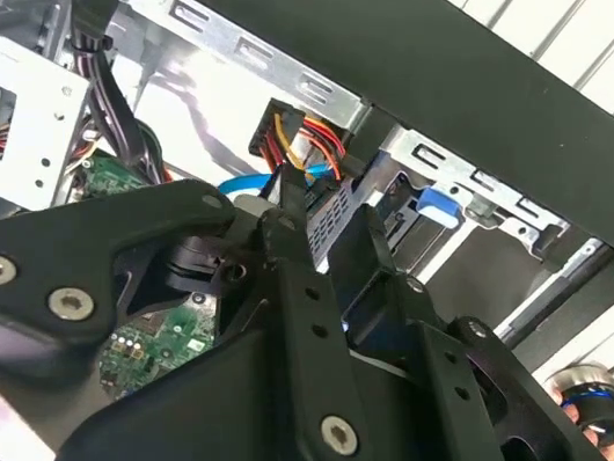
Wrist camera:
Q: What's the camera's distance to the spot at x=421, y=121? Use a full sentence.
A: The distance from the camera to the spot at x=421, y=121 is 15.2 centimetres.
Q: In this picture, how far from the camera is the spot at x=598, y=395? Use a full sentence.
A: In this image, the depth of the spot at x=598, y=395 is roughly 43.5 centimetres.
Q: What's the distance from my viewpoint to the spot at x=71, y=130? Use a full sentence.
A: The distance between the lens and the spot at x=71, y=130 is 16.3 centimetres.
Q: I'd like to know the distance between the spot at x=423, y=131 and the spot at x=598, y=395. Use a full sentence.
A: distance from the spot at x=423, y=131 to the spot at x=598, y=395 is roughly 41.2 centimetres
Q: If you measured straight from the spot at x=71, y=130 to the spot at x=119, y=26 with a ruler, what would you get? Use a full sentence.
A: From the spot at x=71, y=130 to the spot at x=119, y=26 it is 10.7 centimetres.
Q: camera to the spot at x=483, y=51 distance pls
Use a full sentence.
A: The spot at x=483, y=51 sits 14.1 centimetres from the camera.
